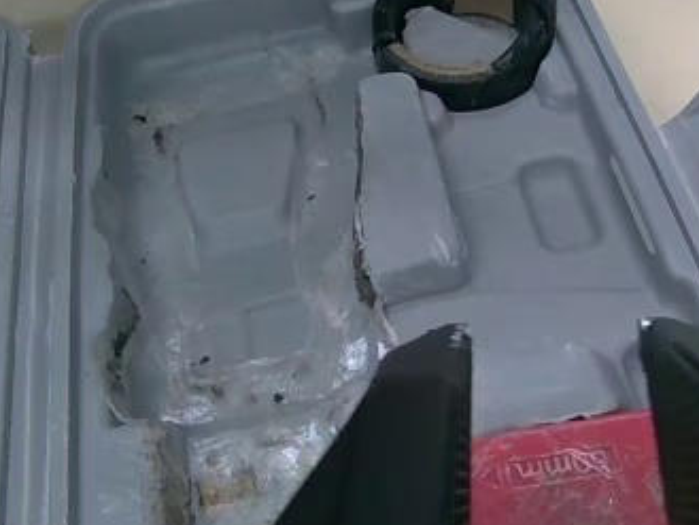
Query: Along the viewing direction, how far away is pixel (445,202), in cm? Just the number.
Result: 17.2
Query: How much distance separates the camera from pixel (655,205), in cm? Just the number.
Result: 16.3
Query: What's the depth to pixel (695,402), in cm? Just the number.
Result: 7.6
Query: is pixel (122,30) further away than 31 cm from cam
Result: No
